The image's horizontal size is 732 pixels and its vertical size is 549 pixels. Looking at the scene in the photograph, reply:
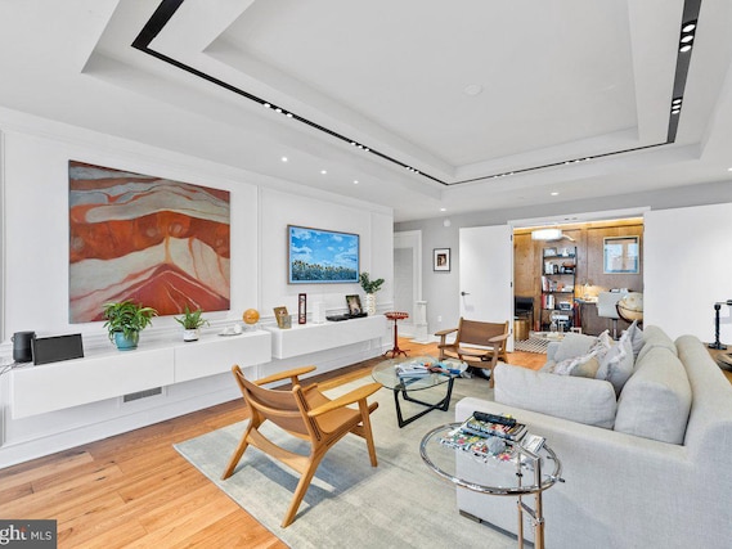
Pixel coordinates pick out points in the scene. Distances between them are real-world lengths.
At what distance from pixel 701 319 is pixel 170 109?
231 inches

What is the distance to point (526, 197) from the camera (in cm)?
484

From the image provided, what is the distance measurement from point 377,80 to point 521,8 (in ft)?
3.36

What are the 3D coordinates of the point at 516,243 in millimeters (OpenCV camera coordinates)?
(3510, -716, 7978)

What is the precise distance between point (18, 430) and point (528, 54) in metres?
4.34

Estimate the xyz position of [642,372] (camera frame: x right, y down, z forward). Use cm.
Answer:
(135, 48, 165)

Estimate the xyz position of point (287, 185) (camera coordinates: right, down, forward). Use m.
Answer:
(-0.94, -1.08, 4.30)

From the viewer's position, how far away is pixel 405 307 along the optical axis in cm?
724

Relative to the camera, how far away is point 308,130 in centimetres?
315

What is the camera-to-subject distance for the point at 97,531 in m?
1.89

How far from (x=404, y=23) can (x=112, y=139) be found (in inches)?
99.3

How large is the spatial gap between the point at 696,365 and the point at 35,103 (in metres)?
4.49

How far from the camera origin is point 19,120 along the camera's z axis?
2591mm

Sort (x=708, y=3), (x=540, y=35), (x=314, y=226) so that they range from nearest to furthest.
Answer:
(x=708, y=3), (x=540, y=35), (x=314, y=226)

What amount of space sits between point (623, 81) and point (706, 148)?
4.26ft

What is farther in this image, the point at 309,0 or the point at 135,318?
the point at 135,318

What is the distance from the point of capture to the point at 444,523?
1816 mm

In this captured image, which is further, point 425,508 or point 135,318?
point 135,318

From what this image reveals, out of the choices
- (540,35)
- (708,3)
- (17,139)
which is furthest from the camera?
(17,139)

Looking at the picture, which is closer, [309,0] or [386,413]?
[309,0]

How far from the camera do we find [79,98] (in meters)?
2.37

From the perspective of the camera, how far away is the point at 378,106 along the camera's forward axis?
2896mm

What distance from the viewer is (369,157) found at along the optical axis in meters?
3.83
